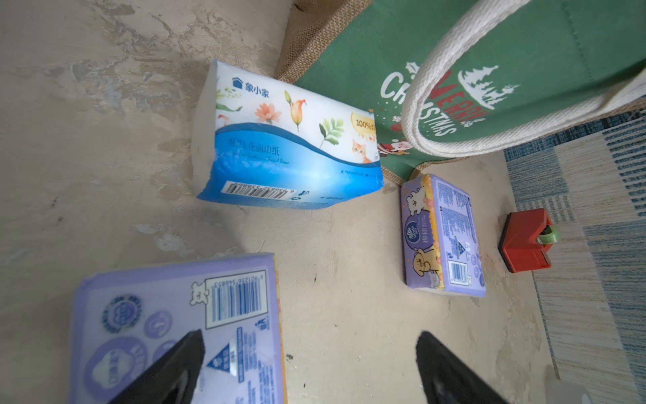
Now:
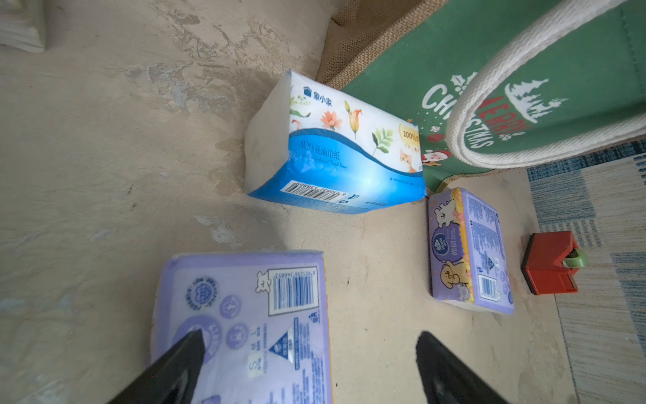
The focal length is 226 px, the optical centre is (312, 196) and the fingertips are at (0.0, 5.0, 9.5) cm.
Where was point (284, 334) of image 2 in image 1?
[225, 346]
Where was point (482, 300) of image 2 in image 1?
[452, 286]
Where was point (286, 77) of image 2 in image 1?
[212, 68]
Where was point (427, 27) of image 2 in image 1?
[374, 10]
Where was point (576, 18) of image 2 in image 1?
[513, 1]
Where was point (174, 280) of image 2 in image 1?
[87, 303]
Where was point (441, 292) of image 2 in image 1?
[414, 280]
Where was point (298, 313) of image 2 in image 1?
[243, 322]
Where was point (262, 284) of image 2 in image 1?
[198, 295]
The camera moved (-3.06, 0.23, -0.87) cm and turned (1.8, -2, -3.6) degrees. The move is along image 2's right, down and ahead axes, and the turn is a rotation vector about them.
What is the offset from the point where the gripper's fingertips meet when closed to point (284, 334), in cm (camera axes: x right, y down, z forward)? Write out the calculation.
In image 1: (225, 346)
Lens distortion: small
Corrected for the turn = (225, 346) rotated by (-1.8, 2, 3.6) degrees = (223, 349)
Disparity in x = 223 − 284 = -61 px
Pixels from centre = 223 − 312 = -89 px
Depth = (focal length × move right − pixels from centre × move ahead) / disparity = (226 × (-3.06) − (-89) × (-0.87)) / (-61) = (-691.56 − 77.43) / (-61) = -768.99 / (-61) = 12.6 cm
Right of the camera ≈ -1.6 cm
Down from the camera ≈ 7.2 cm
Offset = (right, down, depth) − fingertips = (-1.6, 7.2, 12.6) − (0.0, 5.0, 9.5) = (-1.6, 2.2, 3.1) cm
Would closing now pinch that exact spot? no
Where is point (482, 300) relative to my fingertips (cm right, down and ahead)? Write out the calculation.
In image 1: (452, 286)
Lens distortion: small
Corrected for the turn = (452, 286) rotated by (-1.8, 2, 3.6) degrees = (459, 306)
Disparity in x = 459 − 482 = -23 px
Pixels from centre = 459 − 312 = 147 px
Depth = (focal length × move right − pixels from centre × move ahead) / disparity = (226 × (-3.06) − 147 × (-0.87)) / (-23) = (-691.56 − (-127.89)) / (-23) = -563.67 / (-23) = 24.5 cm
Right of the camera ≈ 18.5 cm
Down from the camera ≈ 10.6 cm
Offset = (right, down, depth) − fingertips = (18.5, 10.6, 24.5) − (0.0, 5.0, 9.5) = (18.5, 5.6, 15.0) cm
Would closing now pinch that exact spot? no
